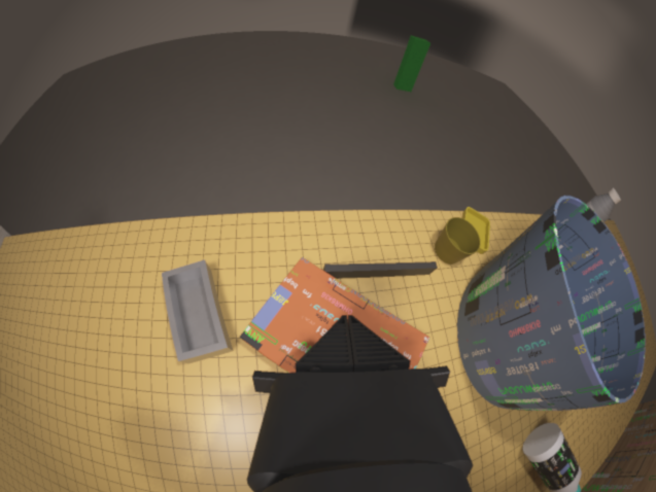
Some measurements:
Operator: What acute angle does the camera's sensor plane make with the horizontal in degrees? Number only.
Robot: 31
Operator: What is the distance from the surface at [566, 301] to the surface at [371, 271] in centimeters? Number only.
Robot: 18.6
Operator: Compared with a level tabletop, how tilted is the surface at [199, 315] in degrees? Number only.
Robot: 0
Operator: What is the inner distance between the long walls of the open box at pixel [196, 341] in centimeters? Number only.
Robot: 3.5
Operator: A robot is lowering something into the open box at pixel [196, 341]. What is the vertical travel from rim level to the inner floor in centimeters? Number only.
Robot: 2.1
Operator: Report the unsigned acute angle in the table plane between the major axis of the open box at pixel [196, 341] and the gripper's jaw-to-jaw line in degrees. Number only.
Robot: 67
